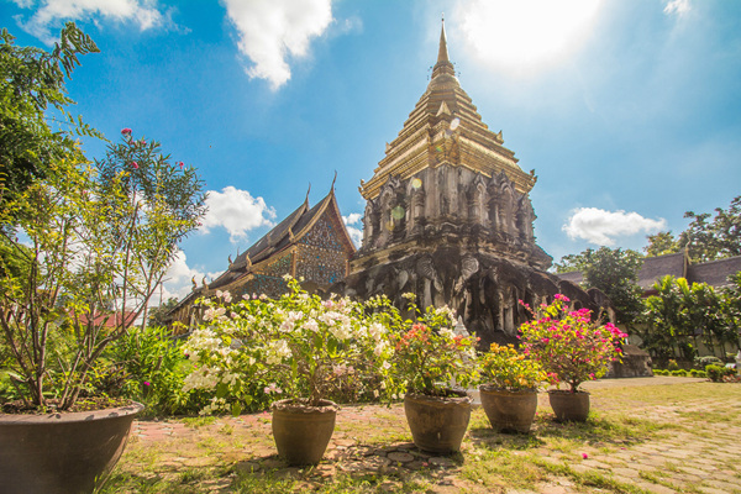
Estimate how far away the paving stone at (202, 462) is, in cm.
298.8
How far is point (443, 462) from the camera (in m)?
3.065
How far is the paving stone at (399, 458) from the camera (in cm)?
321.5
